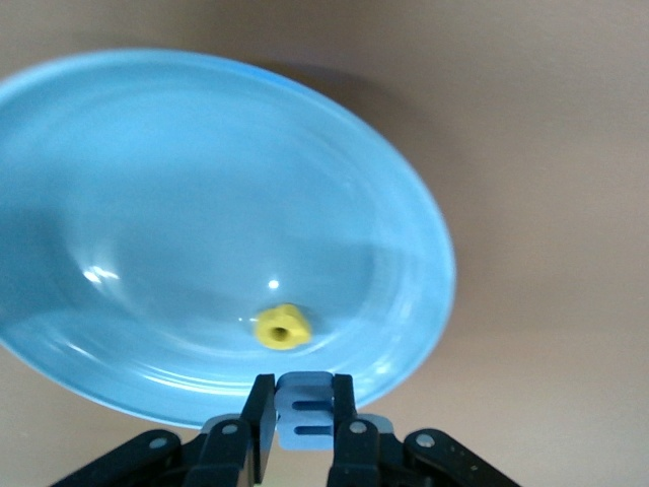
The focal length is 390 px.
nearer the camera, pixel (142, 348) or pixel (189, 208): pixel (189, 208)
estimated 3D distance, pixel (232, 69) to pixel (346, 368): 157 millimeters
pixel (285, 462) depth from viewpoint: 304 millimeters
